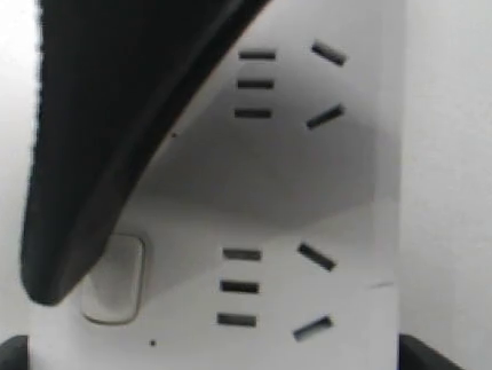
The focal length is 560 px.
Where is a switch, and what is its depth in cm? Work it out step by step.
Location: (112, 285)
Edges: (108, 323), (116, 235)
Size in pixels = √((116 − 108)² + (323 − 235)²) = 88 px
Actual size ≈ 1.7 cm
Depth = focal length × actual size ÷ size in pixels = 560 × 1.7 ÷ 88 = 10.8 cm
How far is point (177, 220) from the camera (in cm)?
11.0
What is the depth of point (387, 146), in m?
0.111
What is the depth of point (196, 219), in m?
0.110
